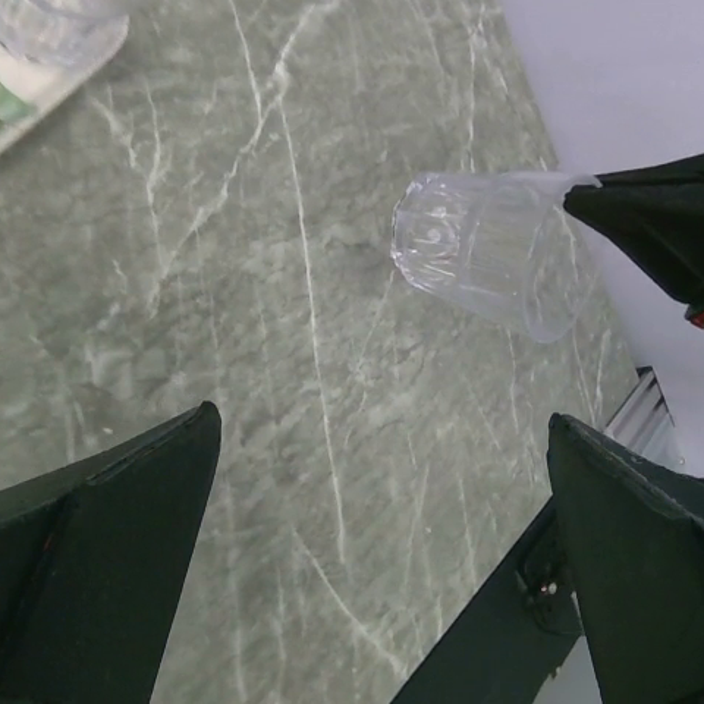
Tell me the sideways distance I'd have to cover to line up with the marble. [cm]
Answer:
left by 13.3 cm
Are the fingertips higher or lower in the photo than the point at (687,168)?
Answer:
lower
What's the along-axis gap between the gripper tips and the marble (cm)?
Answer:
approx. 18.6 cm
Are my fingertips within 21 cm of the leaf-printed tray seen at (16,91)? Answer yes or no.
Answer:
no
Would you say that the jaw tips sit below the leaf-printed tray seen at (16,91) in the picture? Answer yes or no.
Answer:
yes
